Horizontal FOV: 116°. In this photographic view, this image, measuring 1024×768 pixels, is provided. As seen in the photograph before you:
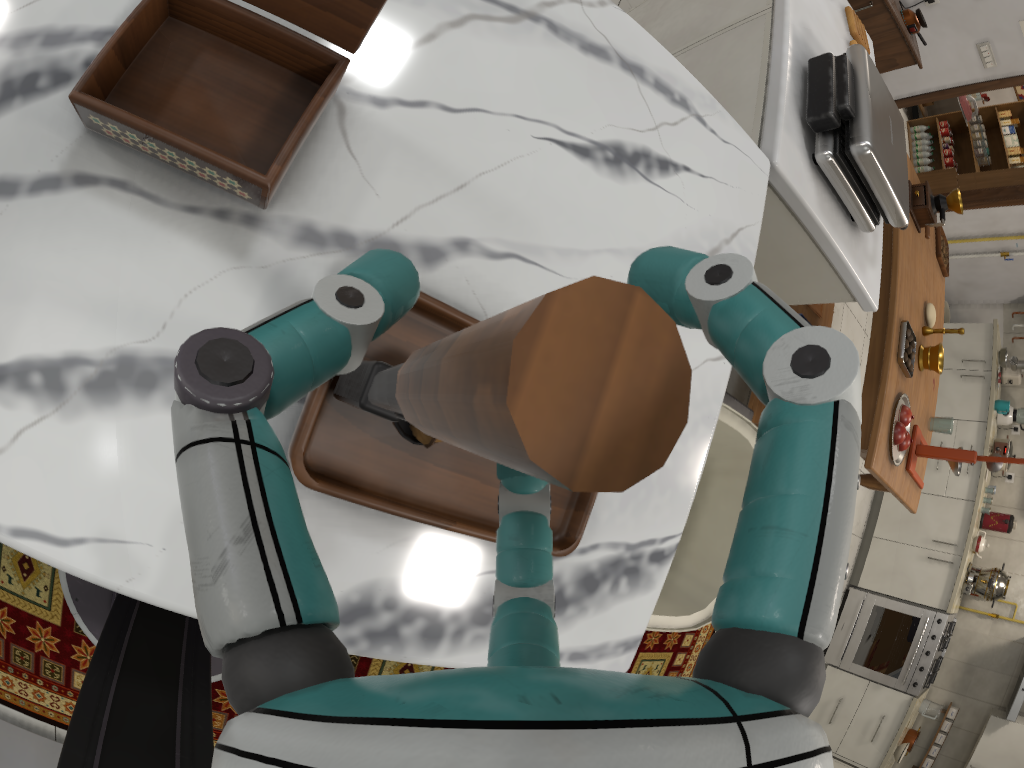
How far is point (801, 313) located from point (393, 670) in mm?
2061

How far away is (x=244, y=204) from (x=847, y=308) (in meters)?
3.316

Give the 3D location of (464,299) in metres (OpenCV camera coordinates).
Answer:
(-0.037, -0.066, 0.388)

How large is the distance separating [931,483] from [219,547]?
13.600ft

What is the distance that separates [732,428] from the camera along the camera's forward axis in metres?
0.729

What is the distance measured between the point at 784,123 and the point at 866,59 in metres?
0.273

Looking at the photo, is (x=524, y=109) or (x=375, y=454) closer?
(x=375, y=454)

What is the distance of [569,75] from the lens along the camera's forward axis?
0.429 metres

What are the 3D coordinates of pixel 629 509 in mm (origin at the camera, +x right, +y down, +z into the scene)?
(119, 127, 490)

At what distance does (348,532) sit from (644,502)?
0.982 feet

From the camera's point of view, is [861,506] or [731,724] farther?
[861,506]

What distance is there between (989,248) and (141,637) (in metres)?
4.942

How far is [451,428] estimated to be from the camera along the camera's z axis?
0.277ft

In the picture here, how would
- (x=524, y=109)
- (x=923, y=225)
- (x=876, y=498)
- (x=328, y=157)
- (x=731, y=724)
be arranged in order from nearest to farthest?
1. (x=731, y=724)
2. (x=328, y=157)
3. (x=524, y=109)
4. (x=923, y=225)
5. (x=876, y=498)

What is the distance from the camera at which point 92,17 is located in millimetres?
212

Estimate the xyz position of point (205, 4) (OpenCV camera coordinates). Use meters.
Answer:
(-0.207, -0.256, 0.228)

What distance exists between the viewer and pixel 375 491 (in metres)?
0.342

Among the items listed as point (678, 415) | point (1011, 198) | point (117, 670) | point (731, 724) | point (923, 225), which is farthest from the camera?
point (1011, 198)

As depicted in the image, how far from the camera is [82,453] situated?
248mm

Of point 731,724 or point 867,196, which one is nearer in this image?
point 731,724

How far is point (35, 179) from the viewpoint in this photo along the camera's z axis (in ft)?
0.703

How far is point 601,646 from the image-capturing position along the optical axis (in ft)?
1.592

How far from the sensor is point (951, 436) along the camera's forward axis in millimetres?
2704
